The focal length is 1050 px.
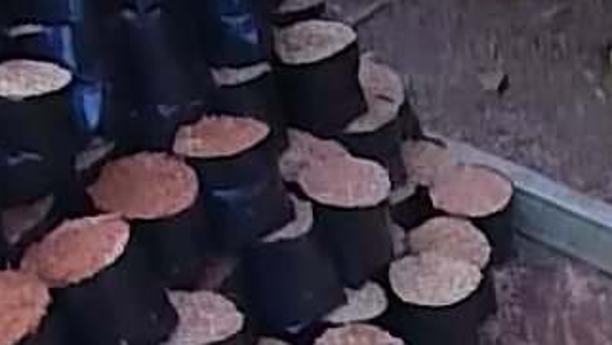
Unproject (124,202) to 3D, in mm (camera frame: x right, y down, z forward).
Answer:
(-155, 27, 917)

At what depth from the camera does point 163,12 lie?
995mm

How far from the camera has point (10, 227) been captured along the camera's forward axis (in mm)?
864

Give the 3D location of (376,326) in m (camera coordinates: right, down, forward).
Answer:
(0.069, 0.152, 1.029)

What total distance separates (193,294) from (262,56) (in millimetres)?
299

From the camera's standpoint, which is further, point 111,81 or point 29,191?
point 111,81

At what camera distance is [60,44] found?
957 millimetres

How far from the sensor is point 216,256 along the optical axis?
3.170 ft

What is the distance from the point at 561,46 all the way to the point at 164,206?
977 millimetres

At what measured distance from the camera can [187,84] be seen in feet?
3.389

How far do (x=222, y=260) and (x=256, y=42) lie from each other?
0.836 ft

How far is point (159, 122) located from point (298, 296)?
0.216m

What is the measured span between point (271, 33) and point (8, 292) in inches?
18.03

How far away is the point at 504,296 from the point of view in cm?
121.2

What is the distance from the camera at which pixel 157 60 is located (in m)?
1.018

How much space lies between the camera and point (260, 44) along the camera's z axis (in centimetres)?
110.8

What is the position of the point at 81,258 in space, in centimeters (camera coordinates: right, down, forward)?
(-17.6, 6.8, 83.6)

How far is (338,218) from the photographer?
104.9 cm

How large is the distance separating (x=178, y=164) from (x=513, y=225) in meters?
0.495
